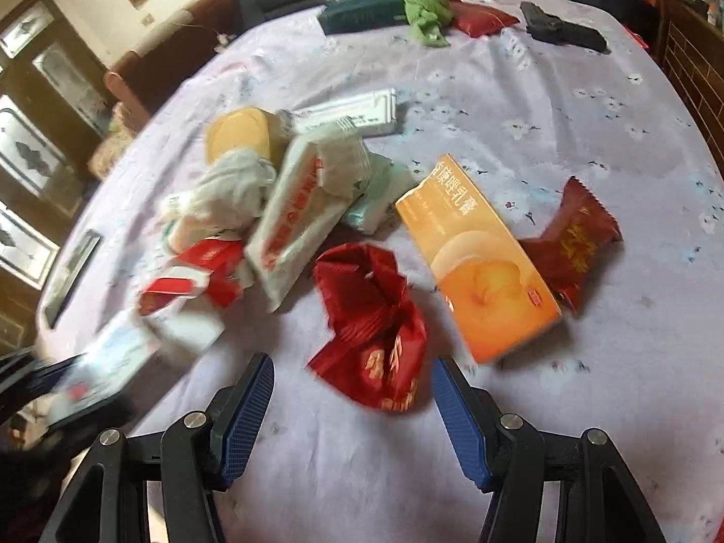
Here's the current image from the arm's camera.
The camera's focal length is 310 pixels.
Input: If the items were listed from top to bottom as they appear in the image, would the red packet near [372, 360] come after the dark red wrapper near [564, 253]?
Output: Yes.
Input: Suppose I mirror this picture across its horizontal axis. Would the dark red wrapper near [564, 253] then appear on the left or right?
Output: Right.
